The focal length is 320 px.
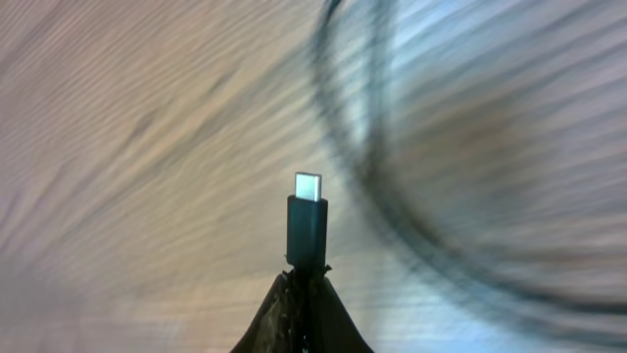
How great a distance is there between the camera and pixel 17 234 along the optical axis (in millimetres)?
298

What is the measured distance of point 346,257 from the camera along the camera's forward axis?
0.175 m

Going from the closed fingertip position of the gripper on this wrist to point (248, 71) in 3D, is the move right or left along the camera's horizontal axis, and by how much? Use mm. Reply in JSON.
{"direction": "left", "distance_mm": 33}

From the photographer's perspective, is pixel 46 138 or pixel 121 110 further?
pixel 46 138

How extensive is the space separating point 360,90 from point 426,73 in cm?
3.0

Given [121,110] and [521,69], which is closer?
[521,69]

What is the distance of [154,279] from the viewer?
240mm

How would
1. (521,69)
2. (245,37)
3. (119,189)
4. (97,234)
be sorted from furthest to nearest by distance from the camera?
(97,234), (119,189), (245,37), (521,69)

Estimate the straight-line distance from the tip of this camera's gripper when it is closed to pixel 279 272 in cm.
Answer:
10.4

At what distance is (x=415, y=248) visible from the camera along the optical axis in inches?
6.26

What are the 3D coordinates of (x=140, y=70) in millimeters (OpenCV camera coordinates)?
(-105, -65, 195)

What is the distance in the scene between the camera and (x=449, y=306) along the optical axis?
16.0 cm

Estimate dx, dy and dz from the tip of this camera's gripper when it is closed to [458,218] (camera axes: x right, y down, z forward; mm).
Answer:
(69, -15, 53)

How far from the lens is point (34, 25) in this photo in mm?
220

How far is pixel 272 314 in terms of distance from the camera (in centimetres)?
6.8

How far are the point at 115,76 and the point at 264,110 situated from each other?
0.364 ft

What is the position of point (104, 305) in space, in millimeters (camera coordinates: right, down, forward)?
(-179, 113, 273)

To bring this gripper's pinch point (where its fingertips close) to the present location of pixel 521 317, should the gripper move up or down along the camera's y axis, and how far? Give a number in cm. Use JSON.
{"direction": "down", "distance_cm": 3.2}

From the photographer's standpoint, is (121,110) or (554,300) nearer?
(554,300)

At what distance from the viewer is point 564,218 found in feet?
0.433

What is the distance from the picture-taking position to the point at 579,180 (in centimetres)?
12.7

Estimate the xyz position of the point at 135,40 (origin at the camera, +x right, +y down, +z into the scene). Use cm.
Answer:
(-10.6, -8.1, 19.2)

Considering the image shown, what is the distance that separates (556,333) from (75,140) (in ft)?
1.040

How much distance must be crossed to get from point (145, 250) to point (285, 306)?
203mm

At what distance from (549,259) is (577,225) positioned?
19 mm

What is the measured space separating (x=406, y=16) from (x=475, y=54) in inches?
1.30

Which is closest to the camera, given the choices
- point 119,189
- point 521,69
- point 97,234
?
point 521,69
